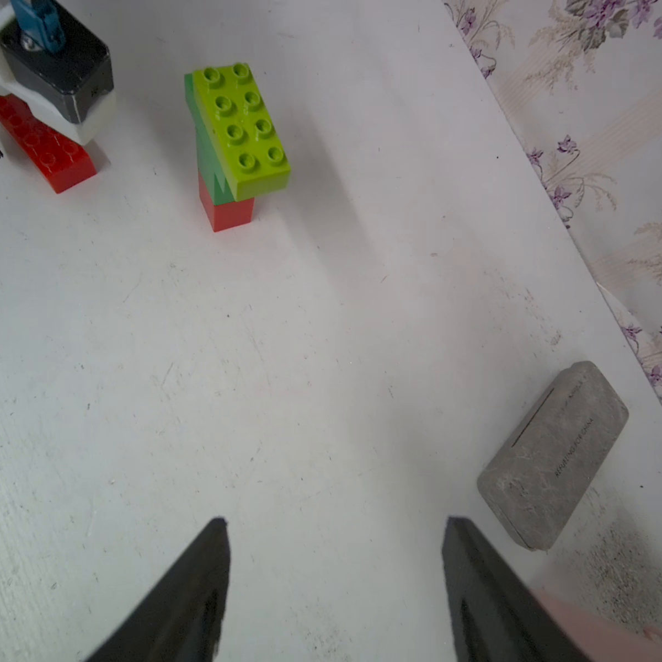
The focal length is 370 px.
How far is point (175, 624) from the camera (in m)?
0.065
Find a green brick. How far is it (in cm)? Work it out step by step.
Pixel: (228, 97)
Edge pixels: (210, 141), (269, 117)
Apparent span = √((269 − 210)² + (141 − 117)²) = 64 px
True span ≈ 3.4 cm
Depth = focal length × true span ÷ apparent span = 370 × 3.4 ÷ 64 = 19.7 cm
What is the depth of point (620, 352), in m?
0.418
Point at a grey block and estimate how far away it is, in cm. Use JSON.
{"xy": [537, 476], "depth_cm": 30.5}
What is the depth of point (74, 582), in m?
0.225
